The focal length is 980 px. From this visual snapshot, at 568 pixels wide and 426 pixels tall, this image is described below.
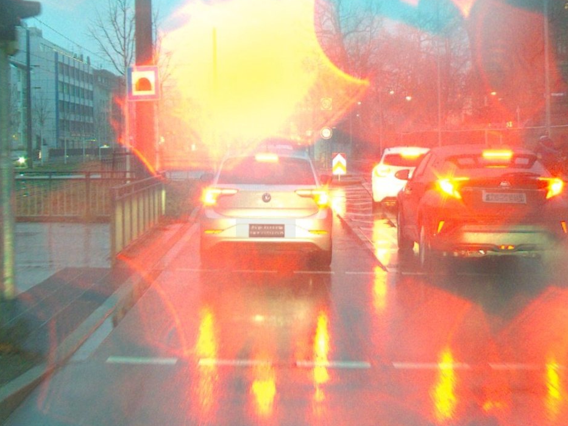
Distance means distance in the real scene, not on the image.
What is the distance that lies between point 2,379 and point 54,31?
12.1m

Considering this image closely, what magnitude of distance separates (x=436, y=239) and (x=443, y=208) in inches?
14.8

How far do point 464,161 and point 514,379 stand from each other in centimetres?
243

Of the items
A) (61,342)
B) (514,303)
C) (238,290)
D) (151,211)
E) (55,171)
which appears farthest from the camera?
(55,171)

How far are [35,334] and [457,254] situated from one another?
5706 millimetres

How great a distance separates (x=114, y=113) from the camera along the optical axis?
697 inches

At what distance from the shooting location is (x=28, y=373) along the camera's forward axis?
6462 mm

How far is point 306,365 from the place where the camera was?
12.0m

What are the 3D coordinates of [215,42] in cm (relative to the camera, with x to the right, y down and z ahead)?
(-125, -295, 1780)

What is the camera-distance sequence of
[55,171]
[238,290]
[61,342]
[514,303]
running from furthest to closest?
[55,171] → [238,290] → [514,303] → [61,342]

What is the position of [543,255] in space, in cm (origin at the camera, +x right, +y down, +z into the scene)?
(288, 44, 1091)

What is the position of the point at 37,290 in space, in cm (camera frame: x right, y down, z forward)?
(-246, 73, 991)

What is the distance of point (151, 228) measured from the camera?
53.1 ft

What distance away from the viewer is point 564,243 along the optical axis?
11189mm

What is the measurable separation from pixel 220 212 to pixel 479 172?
314 cm

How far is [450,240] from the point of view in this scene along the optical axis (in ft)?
37.8

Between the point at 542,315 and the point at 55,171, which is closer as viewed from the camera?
the point at 542,315

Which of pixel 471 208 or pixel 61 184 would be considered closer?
pixel 471 208

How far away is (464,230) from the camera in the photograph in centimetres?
1135

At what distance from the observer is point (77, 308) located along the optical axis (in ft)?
29.7

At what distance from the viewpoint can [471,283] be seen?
11360mm

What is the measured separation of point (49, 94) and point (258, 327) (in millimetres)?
7490

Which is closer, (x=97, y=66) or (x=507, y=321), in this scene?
(x=507, y=321)
